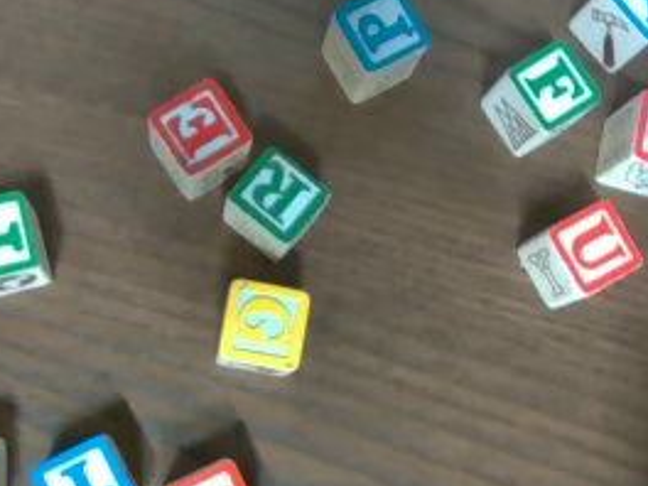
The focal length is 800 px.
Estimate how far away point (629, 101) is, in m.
0.320
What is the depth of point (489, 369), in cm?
33.1
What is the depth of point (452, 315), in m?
0.332
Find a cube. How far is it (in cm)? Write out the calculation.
Pixel: (543, 94)
Edge pixels: (520, 65), (563, 130)
Apparent size = sqrt((563 - 520)**2 + (130 - 65)**2) = 78 px
Physical size ~ 3.1 cm
Depth = focal length * physical size / apparent size = 800 * 3.1 / 78 = 31.8 cm
